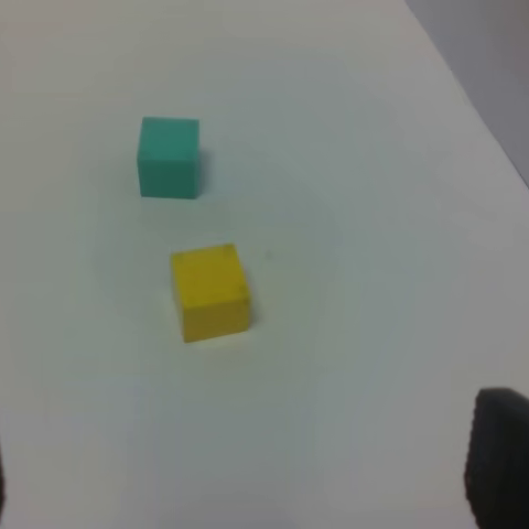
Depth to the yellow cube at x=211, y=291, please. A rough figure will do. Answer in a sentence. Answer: The camera sees the yellow cube at x=211, y=291 at a depth of 40 cm.
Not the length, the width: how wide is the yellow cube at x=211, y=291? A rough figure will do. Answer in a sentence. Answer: The true width of the yellow cube at x=211, y=291 is 4 cm.
